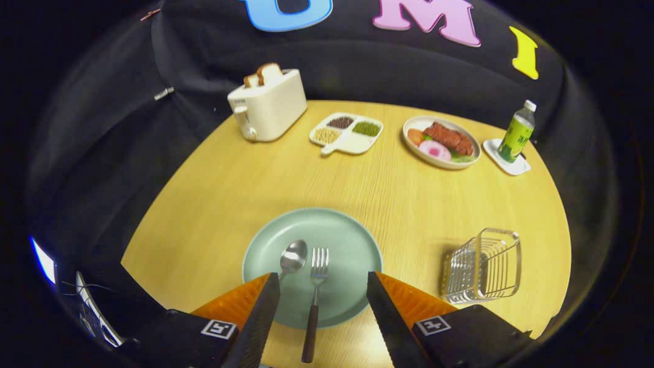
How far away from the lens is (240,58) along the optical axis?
60.2 centimetres

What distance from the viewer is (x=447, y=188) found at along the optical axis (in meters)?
0.349

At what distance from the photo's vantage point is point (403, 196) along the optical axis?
347 millimetres

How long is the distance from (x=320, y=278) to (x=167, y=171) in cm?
92.7

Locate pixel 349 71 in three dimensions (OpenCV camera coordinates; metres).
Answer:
(0.077, -0.451, 0.596)

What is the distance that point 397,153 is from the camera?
439 millimetres

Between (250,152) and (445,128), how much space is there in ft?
1.719

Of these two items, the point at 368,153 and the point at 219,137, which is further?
the point at 219,137

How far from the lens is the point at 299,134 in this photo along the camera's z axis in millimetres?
542

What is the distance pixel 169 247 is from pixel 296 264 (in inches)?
10.94

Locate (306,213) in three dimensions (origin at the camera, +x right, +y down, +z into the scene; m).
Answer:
(-0.033, 0.053, 0.315)

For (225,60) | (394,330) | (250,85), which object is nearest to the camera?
(394,330)

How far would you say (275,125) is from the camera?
0.496m

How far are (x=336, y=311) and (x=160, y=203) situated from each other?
50.5cm

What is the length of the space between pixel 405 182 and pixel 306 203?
0.640 feet

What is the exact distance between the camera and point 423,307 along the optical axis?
0.260 feet

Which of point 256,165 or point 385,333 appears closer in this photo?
point 385,333

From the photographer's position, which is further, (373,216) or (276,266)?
(373,216)

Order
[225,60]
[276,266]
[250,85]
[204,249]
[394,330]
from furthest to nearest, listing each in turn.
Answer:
[225,60] > [250,85] > [204,249] > [276,266] > [394,330]

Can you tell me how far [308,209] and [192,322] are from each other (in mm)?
263

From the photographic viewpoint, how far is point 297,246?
0.283m

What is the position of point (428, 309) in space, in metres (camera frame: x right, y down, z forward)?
(0.054, 0.074, 0.076)

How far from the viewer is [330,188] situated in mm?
377
